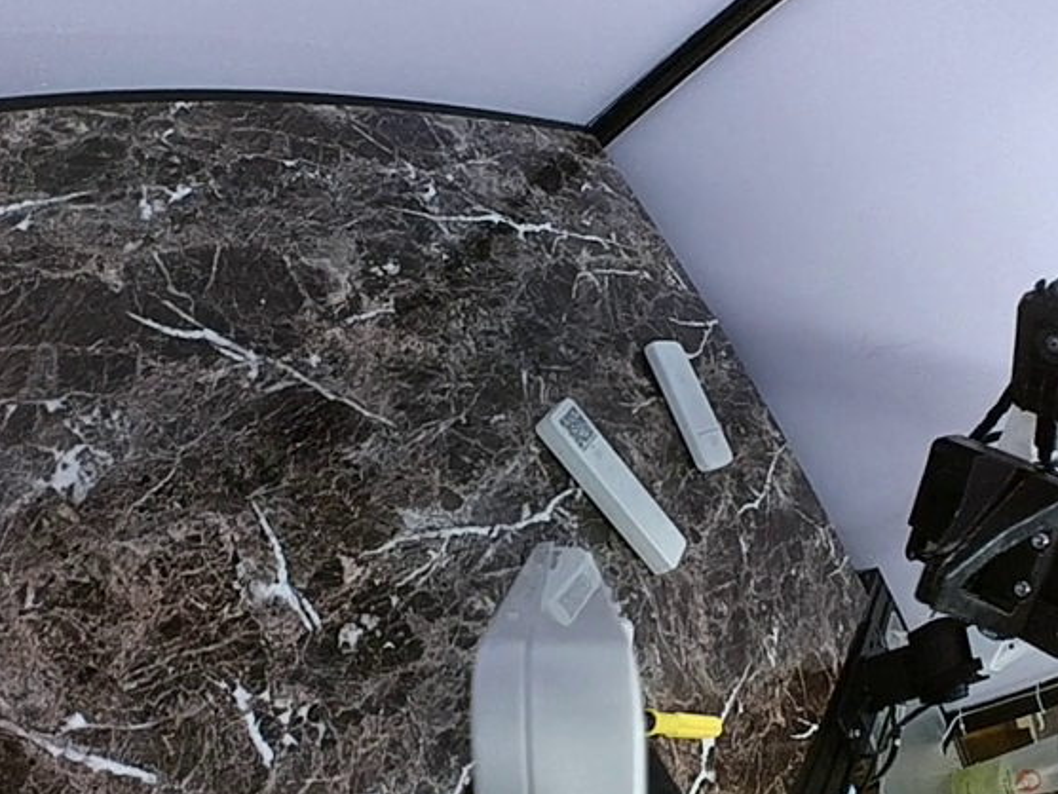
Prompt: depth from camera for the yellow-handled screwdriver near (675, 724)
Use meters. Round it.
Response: 0.41 meters

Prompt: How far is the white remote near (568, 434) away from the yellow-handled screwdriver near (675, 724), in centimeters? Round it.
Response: 22 centimeters

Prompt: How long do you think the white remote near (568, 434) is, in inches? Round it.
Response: 6 inches

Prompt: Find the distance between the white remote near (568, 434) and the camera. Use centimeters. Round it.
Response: 46 centimeters

